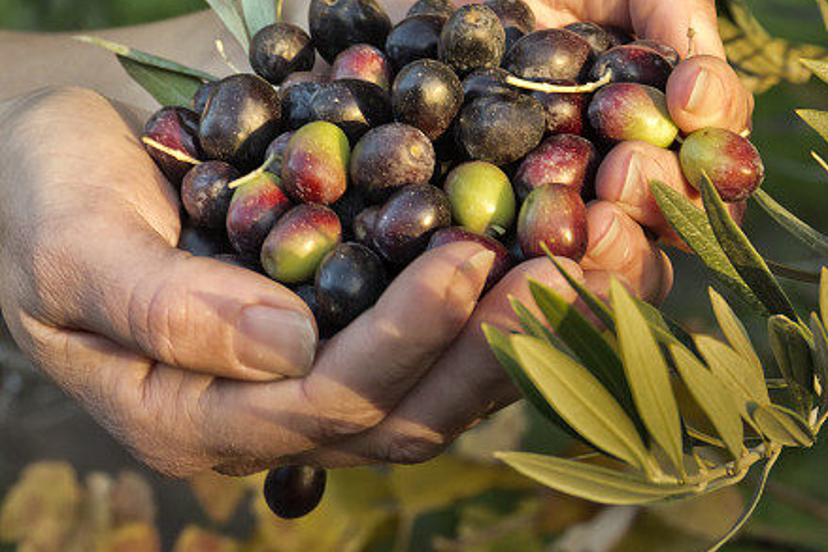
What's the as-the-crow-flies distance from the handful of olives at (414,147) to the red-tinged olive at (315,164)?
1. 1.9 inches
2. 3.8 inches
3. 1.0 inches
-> 3
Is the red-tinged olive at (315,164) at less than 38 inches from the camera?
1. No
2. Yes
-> 2
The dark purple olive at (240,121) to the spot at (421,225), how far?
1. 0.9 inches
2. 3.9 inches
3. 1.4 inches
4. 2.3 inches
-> 4
